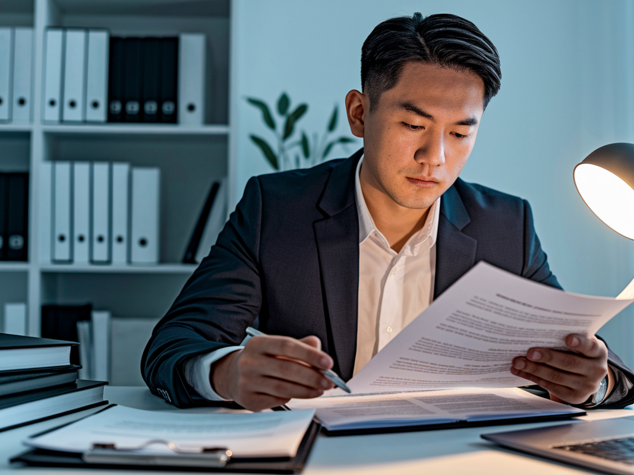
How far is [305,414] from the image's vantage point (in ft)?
2.15

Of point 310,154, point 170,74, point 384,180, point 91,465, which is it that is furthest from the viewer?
point 310,154

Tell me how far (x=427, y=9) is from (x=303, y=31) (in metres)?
0.57

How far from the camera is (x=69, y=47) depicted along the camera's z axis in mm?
2059

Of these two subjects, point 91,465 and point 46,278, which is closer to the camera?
point 91,465

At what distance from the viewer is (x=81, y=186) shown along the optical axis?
206 centimetres

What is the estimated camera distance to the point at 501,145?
2.50 m

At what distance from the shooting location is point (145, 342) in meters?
2.09

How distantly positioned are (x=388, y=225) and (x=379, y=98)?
0.98 feet

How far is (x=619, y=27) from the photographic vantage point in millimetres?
2294

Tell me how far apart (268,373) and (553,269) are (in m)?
2.10

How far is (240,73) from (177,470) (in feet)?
7.28

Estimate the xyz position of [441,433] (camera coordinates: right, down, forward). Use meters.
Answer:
(0.15, 0.24, 0.67)

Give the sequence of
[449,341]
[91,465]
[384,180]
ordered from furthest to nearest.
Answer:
[384,180] > [449,341] > [91,465]

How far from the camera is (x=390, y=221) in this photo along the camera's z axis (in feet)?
4.27

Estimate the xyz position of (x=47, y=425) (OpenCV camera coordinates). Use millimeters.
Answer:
(-346, 242, 732)

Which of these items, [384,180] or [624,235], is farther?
[384,180]

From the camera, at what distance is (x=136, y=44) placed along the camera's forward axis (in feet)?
6.76

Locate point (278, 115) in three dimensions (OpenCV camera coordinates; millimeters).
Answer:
(-165, -526, 2411)

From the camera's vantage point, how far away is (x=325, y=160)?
2434 mm

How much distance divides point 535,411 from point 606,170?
367 mm

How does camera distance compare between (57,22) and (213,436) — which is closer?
(213,436)

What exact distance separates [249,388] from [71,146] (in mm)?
1964
